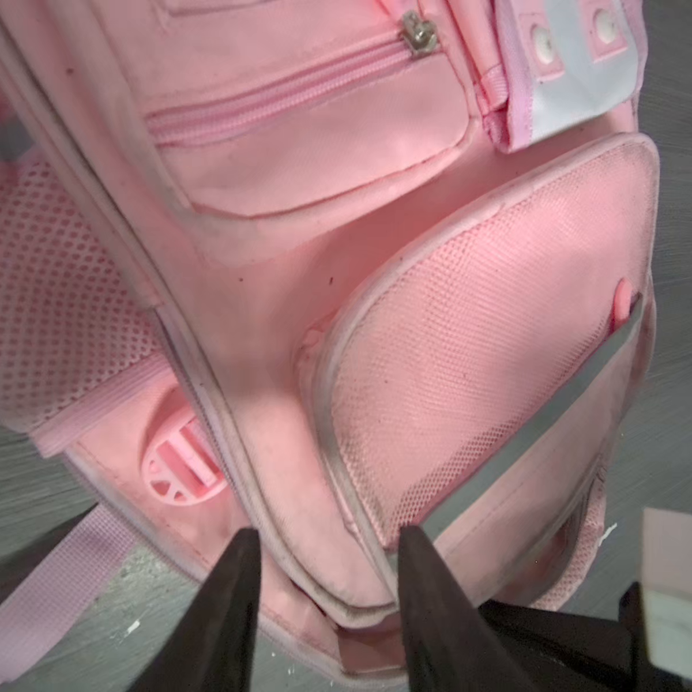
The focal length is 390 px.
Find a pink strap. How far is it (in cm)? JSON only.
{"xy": [44, 606], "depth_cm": 16.2}
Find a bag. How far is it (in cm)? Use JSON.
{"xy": [263, 243], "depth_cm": 10.4}
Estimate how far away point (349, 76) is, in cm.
11.2
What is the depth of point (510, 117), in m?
0.143
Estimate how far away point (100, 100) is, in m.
0.093
